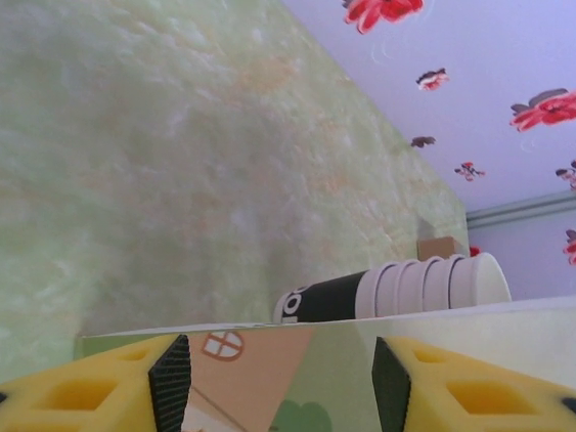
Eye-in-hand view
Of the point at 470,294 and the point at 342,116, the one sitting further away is the point at 342,116.
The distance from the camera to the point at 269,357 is 14.2 centimeters.
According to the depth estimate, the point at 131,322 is 26.3 centimeters from the camera.
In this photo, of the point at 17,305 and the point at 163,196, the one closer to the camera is the point at 17,305.
